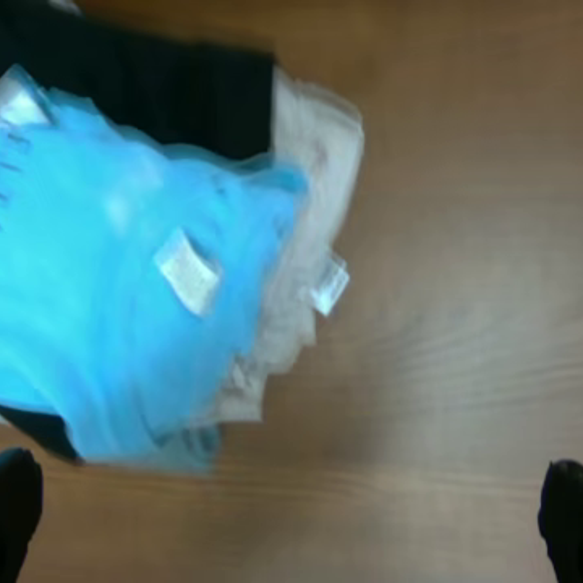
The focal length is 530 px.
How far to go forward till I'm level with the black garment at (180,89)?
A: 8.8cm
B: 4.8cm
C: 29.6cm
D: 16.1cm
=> C: 29.6cm
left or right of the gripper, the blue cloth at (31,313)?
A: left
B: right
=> A: left
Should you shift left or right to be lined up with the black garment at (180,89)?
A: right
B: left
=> B: left
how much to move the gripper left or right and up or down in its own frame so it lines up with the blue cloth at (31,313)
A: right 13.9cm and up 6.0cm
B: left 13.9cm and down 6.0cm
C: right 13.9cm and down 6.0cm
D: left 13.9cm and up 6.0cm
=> B: left 13.9cm and down 6.0cm
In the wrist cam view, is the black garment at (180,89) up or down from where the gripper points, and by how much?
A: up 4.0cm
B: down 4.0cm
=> A: up 4.0cm
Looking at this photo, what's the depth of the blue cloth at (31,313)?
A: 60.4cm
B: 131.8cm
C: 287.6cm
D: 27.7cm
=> D: 27.7cm
